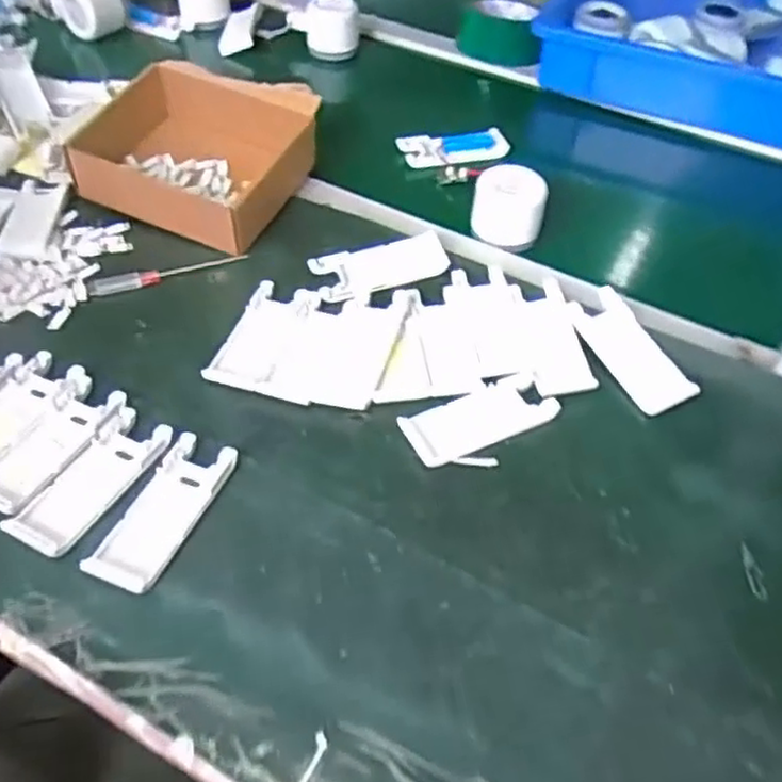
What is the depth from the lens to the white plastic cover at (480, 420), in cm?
51.1
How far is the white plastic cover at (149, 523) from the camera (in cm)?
45.0
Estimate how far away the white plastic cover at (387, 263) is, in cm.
60.2
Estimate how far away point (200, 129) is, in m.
0.625
